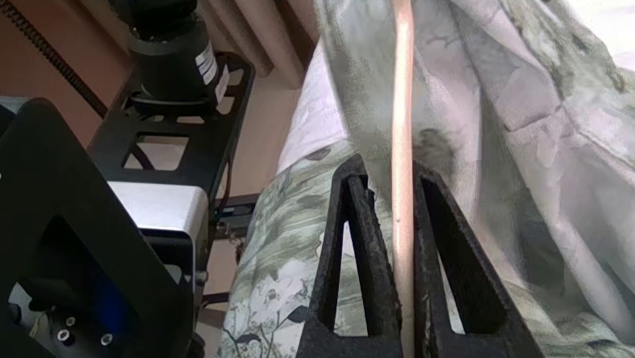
How do point 634,336 and point 17,250 compare, which is closer to the camera?

point 634,336

Report the depth value at point 174,233. Use inches.

19.9

how much further back is point 251,15 compared to point 190,168
Use inches.

44.3

What's the distance between point 190,168 and point 174,233 (inches)?

3.5

